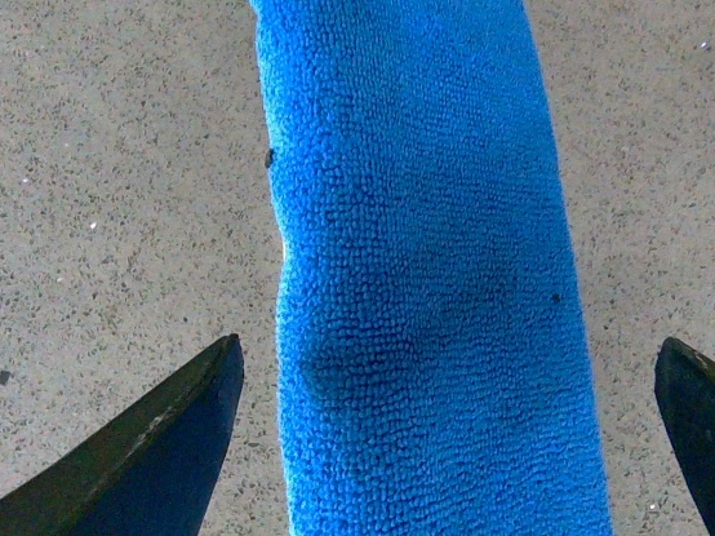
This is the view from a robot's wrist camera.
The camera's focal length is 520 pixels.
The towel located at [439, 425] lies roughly 2.4 cm from the fingertips.
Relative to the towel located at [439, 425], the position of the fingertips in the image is higher.
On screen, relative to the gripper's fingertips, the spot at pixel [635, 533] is lower.
